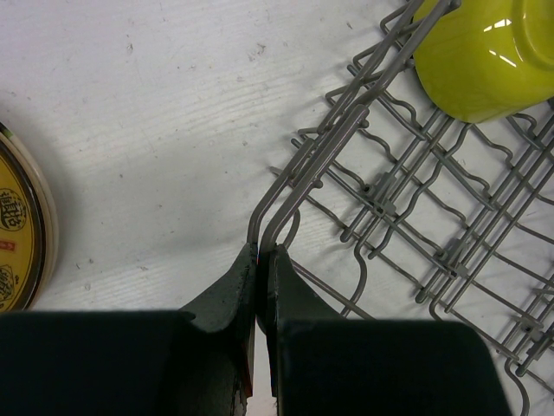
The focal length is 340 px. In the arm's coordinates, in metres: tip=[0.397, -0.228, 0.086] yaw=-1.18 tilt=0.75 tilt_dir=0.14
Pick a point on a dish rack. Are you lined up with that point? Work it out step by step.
Dish rack: pixel (456, 262)
Where the gripper would land if it went straight down: (241, 234)
Offset right in the picture ~ 0.168 m
Offset up in the picture ~ -0.028 m
Picture right, in the arm's axes = (cos(yaw), sin(yaw)) = (cos(-1.18), sin(-1.18)) = (0.381, -0.925)
Picture up, in the arm's axes = (-sin(yaw), cos(yaw)) = (0.925, 0.381)
Move = offset right * picture right + offset up * picture up = 0.168 * (0.381, -0.925) + (-0.028) * (0.925, 0.381) = (0.038, -0.166) m
Target = tip + move = (0.397, -0.228) + (0.038, -0.166) = (0.435, -0.394) m
Distance to move = sqrt(0.038**2 + (-0.166)**2) = 0.170 m
Lined up (within 0.02 m)? 0.170 >= 0.02, so no
